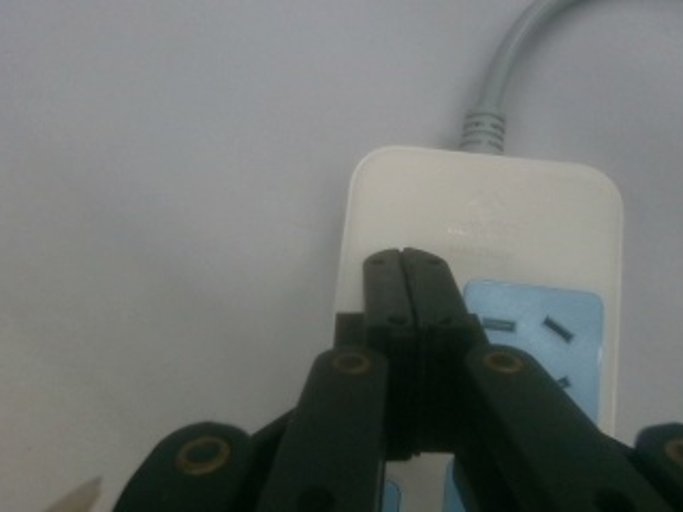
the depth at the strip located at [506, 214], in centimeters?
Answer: I'd say 11.8cm.
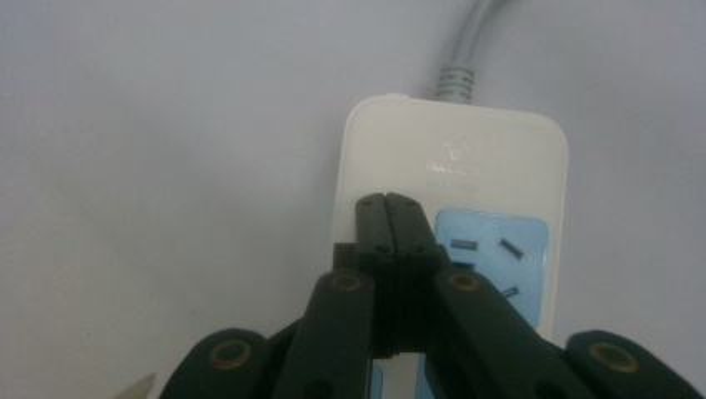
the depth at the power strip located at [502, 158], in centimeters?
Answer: I'd say 11.4cm.
